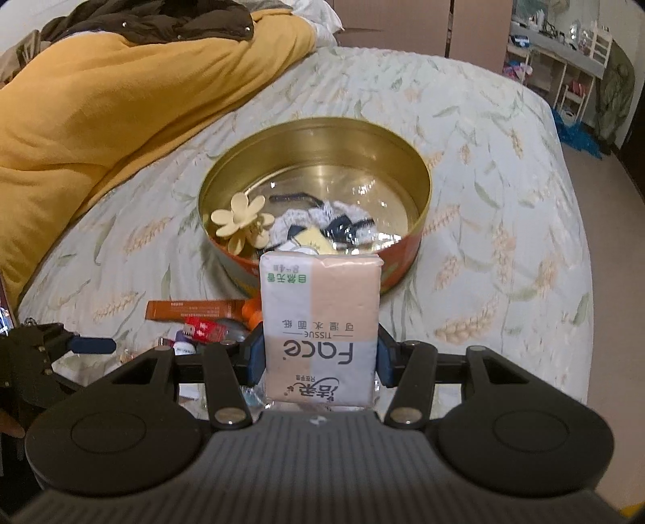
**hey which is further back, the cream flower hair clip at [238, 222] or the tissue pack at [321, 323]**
I think the cream flower hair clip.

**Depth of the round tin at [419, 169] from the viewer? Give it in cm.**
Estimated at 31.8 cm.

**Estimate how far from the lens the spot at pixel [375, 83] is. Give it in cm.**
About 62.3 cm.

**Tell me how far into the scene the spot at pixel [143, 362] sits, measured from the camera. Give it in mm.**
Depth: 72 mm.

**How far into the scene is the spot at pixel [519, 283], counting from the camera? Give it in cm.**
27.4 cm from the camera.

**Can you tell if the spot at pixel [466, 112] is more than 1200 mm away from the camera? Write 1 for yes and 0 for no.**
0

